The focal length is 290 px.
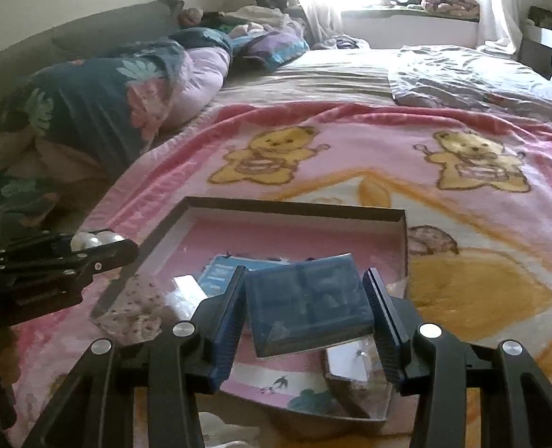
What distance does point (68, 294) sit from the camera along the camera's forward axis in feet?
0.424

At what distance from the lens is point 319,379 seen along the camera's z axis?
0.704 feet

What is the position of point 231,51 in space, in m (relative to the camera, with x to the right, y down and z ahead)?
(-0.209, -0.740, 1.078)

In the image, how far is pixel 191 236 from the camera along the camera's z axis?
394 mm

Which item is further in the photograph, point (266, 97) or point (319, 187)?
point (266, 97)

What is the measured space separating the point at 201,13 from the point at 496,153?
2099 millimetres

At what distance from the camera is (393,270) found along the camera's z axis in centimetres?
28.0

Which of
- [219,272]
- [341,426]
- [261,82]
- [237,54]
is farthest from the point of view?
[237,54]

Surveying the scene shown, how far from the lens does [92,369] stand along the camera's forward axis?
2.23 inches

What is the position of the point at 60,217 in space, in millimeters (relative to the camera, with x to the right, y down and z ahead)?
(-525, -3, 554)

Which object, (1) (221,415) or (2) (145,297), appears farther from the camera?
(2) (145,297)

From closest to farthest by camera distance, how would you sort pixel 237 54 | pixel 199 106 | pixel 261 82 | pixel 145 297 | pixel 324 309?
1. pixel 324 309
2. pixel 145 297
3. pixel 199 106
4. pixel 261 82
5. pixel 237 54

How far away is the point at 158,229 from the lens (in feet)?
1.196

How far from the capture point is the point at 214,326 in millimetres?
79

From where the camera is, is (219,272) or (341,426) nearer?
(341,426)

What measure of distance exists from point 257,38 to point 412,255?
1310 millimetres

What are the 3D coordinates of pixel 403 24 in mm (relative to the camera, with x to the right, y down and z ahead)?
(1105, -1788, 1940)

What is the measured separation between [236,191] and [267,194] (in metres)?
0.056

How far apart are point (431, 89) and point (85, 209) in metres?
0.903

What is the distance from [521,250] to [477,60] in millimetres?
1244

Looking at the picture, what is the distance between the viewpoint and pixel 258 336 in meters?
0.087

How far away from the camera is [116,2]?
1.277 meters

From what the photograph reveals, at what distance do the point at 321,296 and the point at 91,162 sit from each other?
0.610m
